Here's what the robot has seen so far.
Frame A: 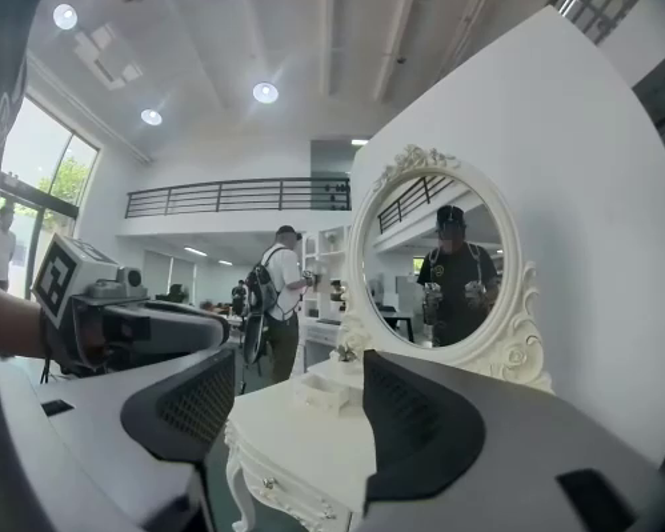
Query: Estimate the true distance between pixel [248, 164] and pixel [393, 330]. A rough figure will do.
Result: about 4.8 m
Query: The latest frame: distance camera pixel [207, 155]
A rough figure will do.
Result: about 3.9 m
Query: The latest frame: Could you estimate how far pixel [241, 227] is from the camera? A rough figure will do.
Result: about 4.0 m
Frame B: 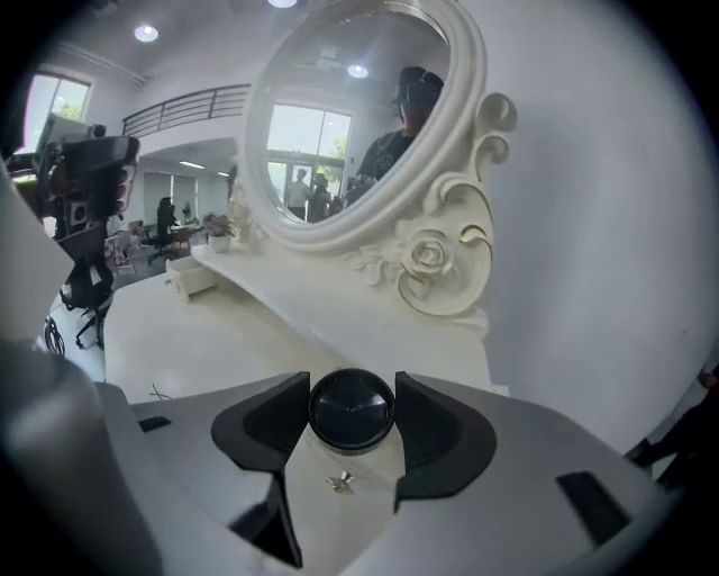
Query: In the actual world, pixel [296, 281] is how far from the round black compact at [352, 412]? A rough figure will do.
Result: about 0.3 m
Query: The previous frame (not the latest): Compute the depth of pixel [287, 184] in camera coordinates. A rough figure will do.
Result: about 4.2 m
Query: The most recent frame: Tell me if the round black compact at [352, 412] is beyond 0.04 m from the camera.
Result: yes
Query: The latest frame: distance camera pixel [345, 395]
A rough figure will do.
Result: about 0.1 m
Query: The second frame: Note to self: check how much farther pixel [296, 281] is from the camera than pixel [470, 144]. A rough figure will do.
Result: about 0.2 m
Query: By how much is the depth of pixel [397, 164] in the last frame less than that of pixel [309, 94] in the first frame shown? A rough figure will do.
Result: 3.4 m
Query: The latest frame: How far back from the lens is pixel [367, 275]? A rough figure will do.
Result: about 0.3 m
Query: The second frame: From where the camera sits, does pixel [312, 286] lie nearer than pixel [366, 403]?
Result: no
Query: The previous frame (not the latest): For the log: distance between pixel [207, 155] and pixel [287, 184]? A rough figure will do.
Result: about 2.2 m
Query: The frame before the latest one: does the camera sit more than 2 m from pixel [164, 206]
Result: yes
